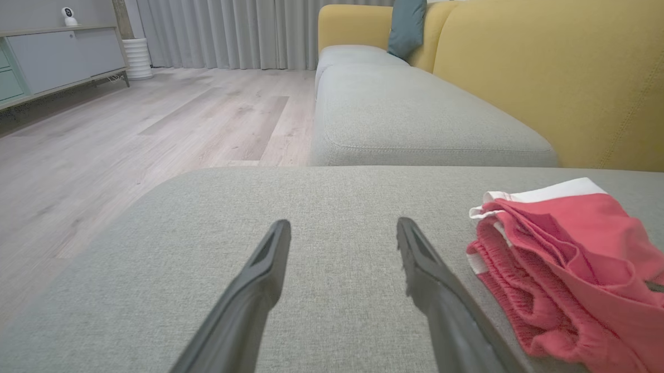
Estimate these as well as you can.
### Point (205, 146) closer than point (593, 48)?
No

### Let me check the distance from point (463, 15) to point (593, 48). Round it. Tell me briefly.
Looks like 0.76 metres.

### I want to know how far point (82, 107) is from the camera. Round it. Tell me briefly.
Maybe 1.97 metres.

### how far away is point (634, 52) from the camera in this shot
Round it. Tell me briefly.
Point (634, 52) sits about 0.48 metres away.

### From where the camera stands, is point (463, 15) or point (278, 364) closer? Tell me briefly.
Point (278, 364) is closer to the camera.

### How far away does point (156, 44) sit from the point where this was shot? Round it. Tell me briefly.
3.37 metres, roughly.

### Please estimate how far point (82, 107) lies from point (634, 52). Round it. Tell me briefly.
Around 2.81 metres, point to point.

